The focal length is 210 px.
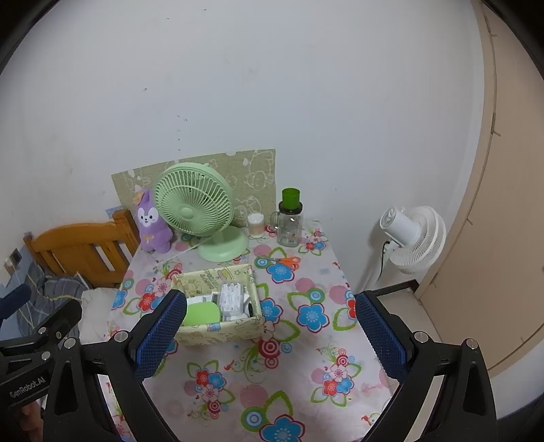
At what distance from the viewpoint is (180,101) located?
48.8 cm

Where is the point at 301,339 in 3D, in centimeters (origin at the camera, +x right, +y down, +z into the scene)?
(7.1, 24.4, 43.0)

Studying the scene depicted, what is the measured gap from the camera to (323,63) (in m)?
0.462

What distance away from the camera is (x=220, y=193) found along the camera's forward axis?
0.467 m

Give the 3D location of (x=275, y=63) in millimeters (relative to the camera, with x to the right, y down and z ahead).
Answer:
(14, -487, 457)

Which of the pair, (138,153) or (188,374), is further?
(138,153)

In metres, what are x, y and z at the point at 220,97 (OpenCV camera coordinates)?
(-0.146, -0.394, 0.503)

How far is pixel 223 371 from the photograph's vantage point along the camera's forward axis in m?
0.370

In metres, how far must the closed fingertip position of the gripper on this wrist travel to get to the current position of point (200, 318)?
0.361

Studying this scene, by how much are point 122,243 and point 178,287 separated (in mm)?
516

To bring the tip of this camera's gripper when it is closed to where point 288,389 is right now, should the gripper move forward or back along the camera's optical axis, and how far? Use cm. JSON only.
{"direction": "forward", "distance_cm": 20.9}

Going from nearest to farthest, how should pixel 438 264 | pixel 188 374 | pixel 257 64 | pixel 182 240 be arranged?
pixel 188 374, pixel 257 64, pixel 182 240, pixel 438 264

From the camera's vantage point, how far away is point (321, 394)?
323mm

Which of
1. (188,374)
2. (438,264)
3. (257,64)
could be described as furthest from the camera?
(438,264)

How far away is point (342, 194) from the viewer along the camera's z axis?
0.759 m

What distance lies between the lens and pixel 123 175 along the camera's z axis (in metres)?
0.591

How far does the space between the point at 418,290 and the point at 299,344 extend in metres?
1.297

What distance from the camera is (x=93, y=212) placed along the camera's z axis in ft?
2.110

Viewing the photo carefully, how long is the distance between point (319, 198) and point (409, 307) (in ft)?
3.727

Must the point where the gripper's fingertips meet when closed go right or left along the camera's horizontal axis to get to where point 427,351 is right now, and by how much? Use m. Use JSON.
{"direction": "right", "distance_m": 0.058}

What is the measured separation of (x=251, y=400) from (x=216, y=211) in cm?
42.9

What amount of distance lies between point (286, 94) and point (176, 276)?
58.9 centimetres

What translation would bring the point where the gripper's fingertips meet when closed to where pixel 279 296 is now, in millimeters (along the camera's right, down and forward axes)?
(22, 131, 403)

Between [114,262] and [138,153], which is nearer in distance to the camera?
[138,153]

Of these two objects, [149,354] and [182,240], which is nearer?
[149,354]

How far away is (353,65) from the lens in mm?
463

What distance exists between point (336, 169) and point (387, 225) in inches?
11.01
